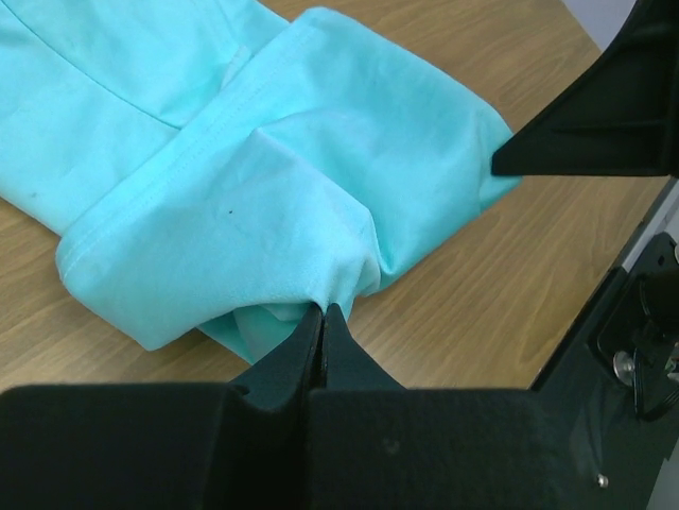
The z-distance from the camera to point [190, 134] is 0.24 m.
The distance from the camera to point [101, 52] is 0.25 m.
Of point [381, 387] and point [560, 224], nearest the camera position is point [381, 387].
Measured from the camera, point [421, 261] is 0.31 m away.
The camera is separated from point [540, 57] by 0.47 m.
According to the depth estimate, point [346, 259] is 0.15 m from the camera.
